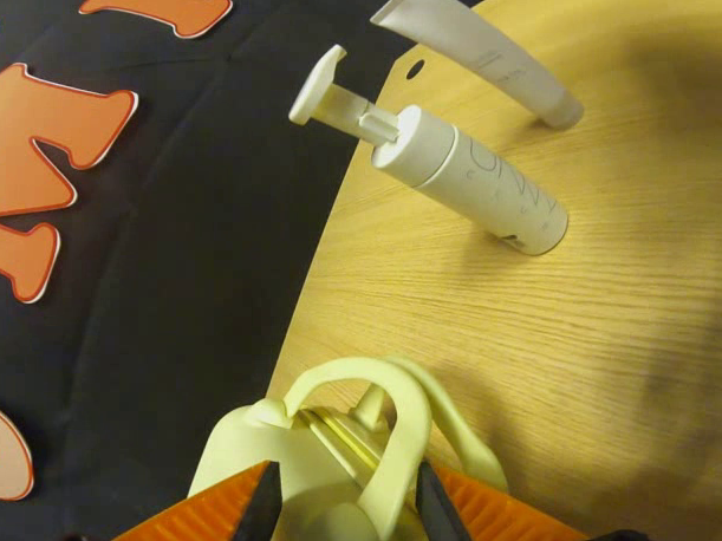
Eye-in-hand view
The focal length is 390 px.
| depth to the surface at [632, 513] | 0.119 meters |
| the surface at [99, 430] camera depth | 0.481 meters |
| measured depth of the surface at [43, 339] | 0.438 meters |
| closer to viewer the surface at [223, 79] vs the surface at [38, 236] | the surface at [38, 236] |
| the surface at [271, 102] z-depth | 0.679 meters |
| the surface at [30, 266] depth (from camera) | 0.430 meters |
| 3D dist the surface at [38, 236] to the surface at [99, 430] | 0.388 meters |
| point-to-point distance the surface at [632, 513]–the surface at [43, 339] | 0.730 meters |
